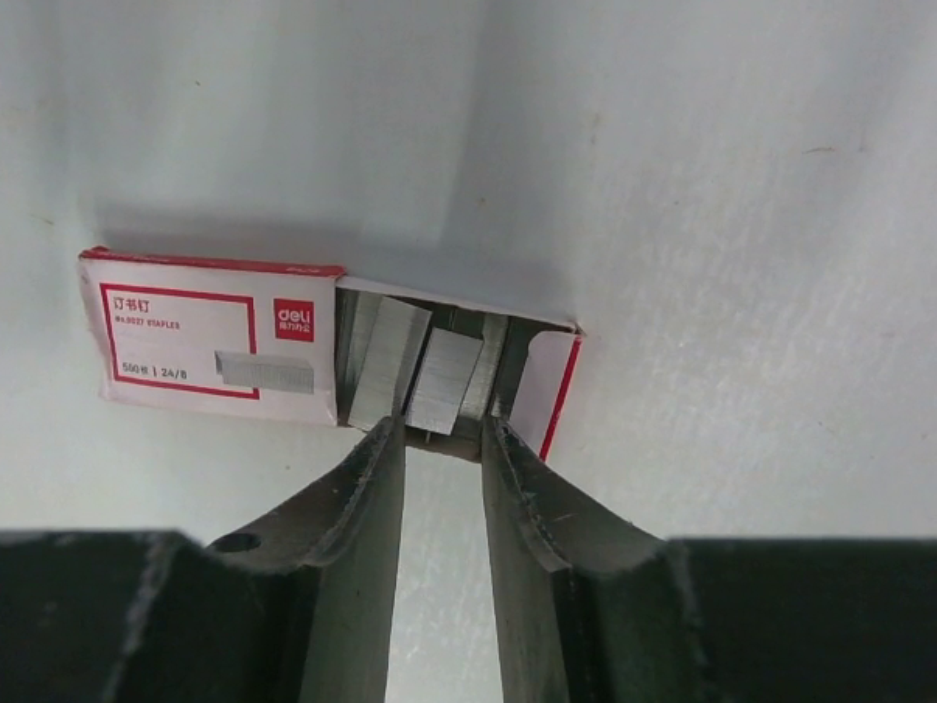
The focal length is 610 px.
Prompt: In order to align with the small red-and-white cardboard box at (168, 316), should the arm translate left or right?
Response: Left

